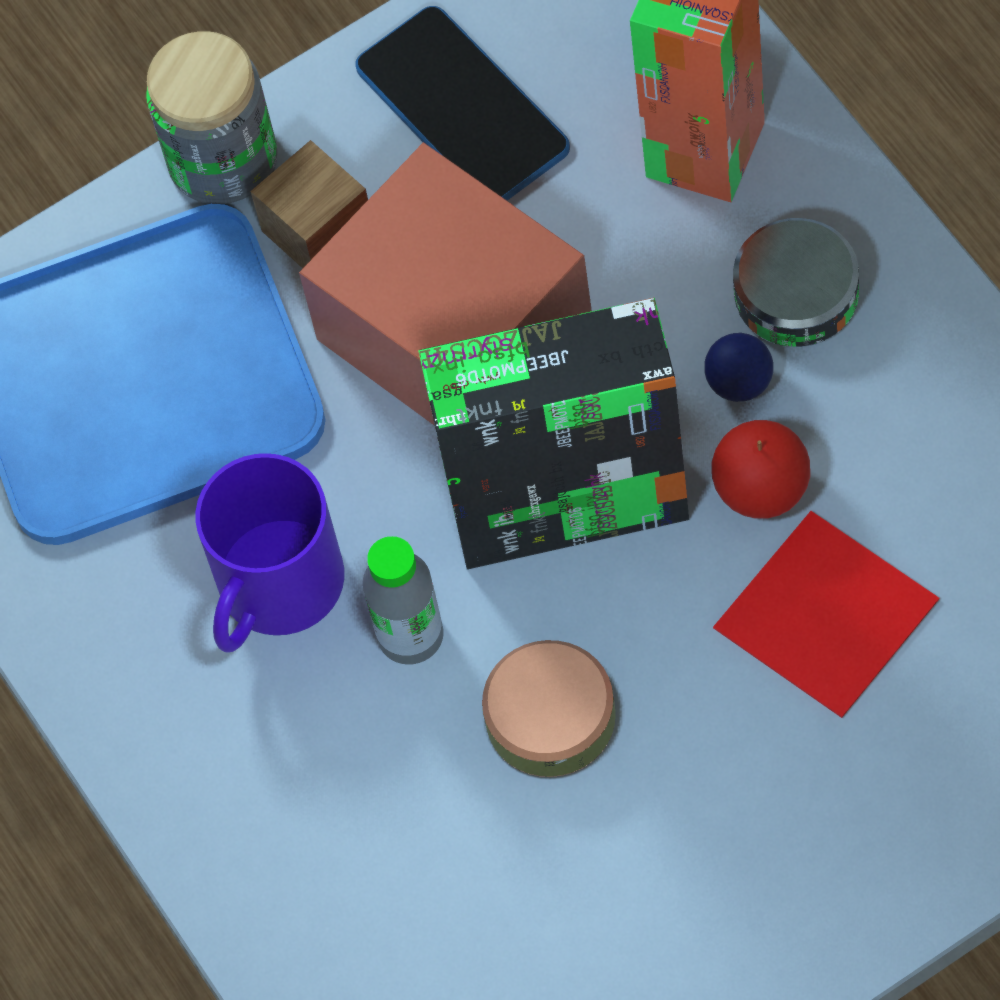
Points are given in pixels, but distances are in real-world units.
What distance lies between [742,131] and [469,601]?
0.376 m

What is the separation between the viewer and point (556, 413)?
256.3cm

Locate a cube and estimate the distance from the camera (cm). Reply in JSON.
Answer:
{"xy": [306, 202], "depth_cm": 280.6}

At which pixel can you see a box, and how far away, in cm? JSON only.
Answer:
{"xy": [435, 274], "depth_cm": 272.6}

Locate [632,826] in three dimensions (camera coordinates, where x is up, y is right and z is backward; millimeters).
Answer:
(-210, 85, -2649)

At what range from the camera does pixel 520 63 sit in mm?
2905

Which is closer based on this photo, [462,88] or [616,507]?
[616,507]

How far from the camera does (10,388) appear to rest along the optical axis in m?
2.823

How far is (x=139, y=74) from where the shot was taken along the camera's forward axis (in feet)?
13.126

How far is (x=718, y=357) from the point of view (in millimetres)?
2743

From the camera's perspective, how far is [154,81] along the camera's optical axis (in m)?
2.790

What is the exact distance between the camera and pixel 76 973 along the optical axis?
3605 millimetres

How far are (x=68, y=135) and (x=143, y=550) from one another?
1.286 metres

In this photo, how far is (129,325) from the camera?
2.836 m

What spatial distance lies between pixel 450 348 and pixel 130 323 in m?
0.346

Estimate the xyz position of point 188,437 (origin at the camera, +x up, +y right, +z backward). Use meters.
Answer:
(0.042, -0.212, -2.795)

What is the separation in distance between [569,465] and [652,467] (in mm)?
60

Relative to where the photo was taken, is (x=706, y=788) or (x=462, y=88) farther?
(x=462, y=88)
